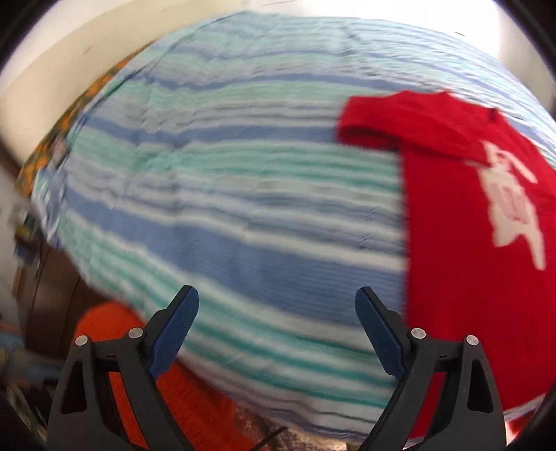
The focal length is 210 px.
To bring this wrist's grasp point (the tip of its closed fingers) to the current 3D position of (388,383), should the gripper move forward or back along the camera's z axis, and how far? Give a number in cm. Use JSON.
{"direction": "back", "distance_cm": 2.1}

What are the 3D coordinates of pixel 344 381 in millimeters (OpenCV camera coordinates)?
(50, 111, 120)

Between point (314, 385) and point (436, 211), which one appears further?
point (436, 211)

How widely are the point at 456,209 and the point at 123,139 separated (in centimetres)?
58.3

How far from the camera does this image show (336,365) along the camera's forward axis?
0.128 metres

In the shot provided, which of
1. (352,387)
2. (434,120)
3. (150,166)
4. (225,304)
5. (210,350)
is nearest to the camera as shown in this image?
(352,387)

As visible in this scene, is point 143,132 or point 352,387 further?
point 143,132

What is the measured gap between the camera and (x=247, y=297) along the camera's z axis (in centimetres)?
17.0

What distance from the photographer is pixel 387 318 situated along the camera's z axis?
0.251 ft

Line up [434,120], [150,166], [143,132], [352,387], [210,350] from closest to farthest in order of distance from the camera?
[352,387]
[210,350]
[434,120]
[150,166]
[143,132]

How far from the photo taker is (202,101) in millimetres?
390

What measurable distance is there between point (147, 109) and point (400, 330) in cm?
57.8

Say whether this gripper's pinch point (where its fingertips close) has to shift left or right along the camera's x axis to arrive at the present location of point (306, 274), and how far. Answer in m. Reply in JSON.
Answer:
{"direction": "right", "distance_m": 0.025}

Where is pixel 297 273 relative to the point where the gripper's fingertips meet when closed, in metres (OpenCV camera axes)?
(0.018, 0.002, 0.042)

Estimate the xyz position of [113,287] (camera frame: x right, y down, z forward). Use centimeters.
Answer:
(-17.6, 6.5, 17.9)

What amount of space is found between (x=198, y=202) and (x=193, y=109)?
0.274 metres

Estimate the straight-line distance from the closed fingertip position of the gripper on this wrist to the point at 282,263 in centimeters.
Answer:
5.0

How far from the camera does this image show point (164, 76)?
42.8 cm

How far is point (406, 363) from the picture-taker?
5.4cm

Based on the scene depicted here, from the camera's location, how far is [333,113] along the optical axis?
0.283 m

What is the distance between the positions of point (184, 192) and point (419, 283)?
10.85 inches

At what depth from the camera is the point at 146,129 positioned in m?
0.369

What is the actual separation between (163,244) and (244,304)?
4.72 inches

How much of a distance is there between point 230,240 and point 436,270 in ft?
0.620

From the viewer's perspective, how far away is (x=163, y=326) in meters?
0.071

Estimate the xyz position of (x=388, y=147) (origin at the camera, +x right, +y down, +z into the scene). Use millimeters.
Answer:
(136, -97, 220)

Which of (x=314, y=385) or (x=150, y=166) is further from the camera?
(x=150, y=166)
